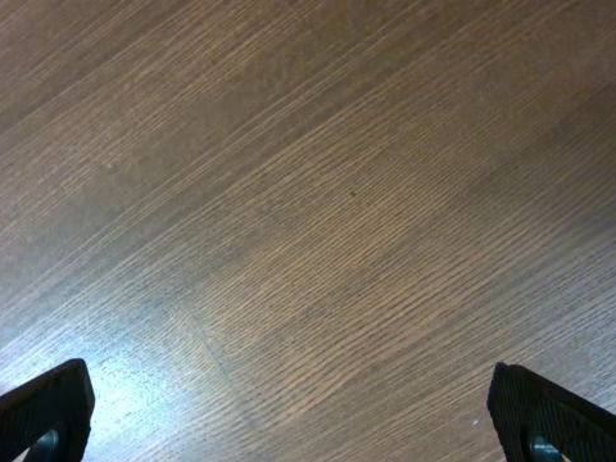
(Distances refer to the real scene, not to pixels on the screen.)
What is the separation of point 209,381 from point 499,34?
0.279 meters

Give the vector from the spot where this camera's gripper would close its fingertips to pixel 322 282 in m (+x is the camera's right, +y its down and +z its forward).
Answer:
(0.011, -0.002, 0.162)

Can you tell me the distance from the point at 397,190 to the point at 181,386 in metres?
0.185

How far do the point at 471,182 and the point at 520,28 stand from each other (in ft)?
0.317

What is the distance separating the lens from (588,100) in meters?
0.241

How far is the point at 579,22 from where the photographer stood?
24.3 cm

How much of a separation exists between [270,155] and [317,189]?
0.123ft

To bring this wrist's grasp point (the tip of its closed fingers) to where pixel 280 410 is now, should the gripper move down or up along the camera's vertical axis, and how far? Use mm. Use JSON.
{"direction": "down", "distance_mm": 77}

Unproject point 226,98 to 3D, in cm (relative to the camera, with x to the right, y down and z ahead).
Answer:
(-5.3, -8.7, 27.0)

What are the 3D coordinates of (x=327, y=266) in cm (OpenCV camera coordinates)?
(1.2, 2.2, 25.7)

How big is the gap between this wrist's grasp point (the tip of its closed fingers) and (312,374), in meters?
0.170

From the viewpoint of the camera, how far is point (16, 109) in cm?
28.9

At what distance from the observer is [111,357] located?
0.897 feet

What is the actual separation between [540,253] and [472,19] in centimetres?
14.5

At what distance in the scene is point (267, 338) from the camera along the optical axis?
10.26 inches

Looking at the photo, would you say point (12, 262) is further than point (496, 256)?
Yes

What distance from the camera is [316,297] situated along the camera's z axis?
0.258m

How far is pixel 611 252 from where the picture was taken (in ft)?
0.776

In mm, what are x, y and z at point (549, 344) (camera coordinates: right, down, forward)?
(138, 65, 239)

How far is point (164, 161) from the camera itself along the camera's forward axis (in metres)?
0.274

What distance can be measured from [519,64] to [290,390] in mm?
240

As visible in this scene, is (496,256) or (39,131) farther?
(39,131)

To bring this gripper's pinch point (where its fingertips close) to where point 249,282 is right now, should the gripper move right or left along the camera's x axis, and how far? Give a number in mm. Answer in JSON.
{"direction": "left", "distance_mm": 35}

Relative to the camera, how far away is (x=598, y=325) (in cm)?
23.6

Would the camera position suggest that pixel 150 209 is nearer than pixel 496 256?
No
